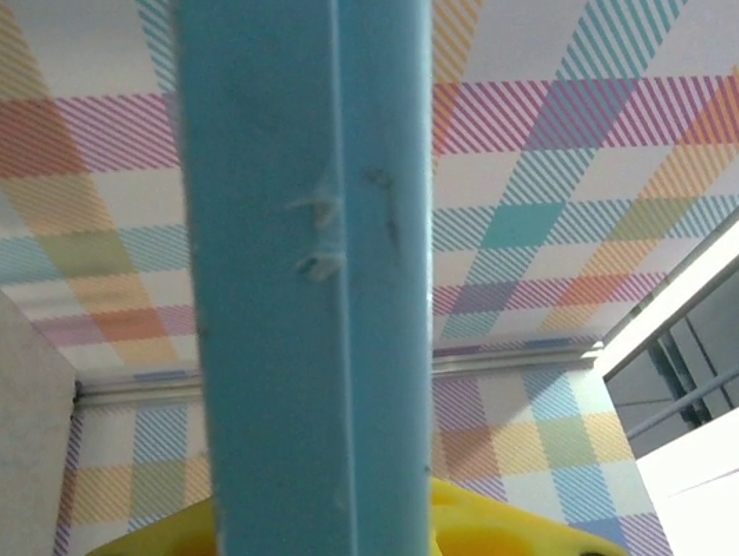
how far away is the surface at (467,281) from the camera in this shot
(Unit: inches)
Looks like 31.3 inches.
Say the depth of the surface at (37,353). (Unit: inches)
Estimated at 28.4 inches.
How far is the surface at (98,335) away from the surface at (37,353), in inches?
About 3.2 inches apart.
